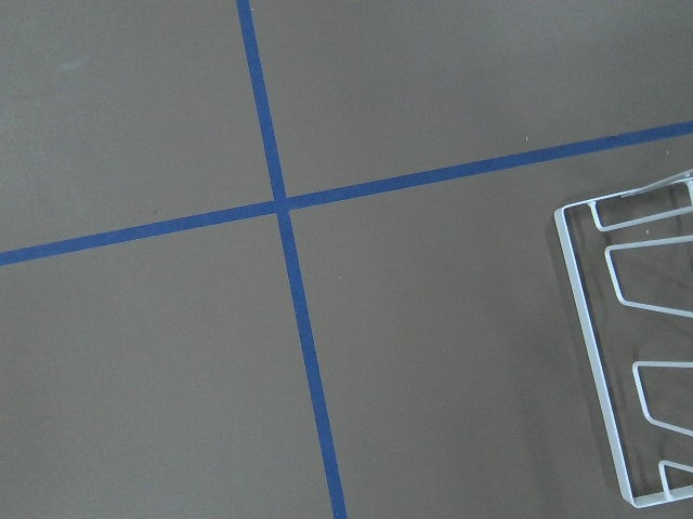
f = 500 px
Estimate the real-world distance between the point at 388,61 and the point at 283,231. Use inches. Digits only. 6.4
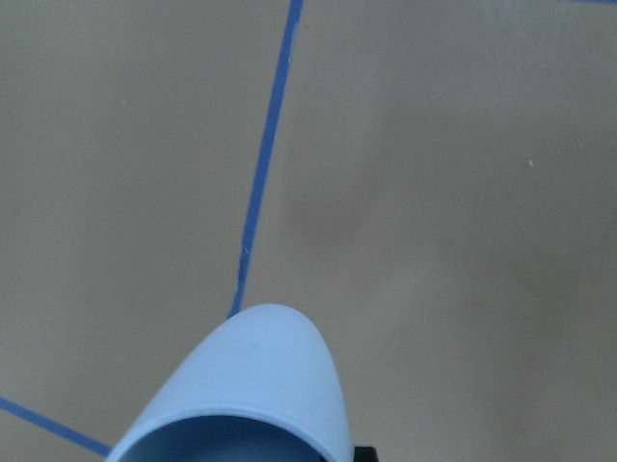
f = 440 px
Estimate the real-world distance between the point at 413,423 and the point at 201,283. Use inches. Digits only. 7.4
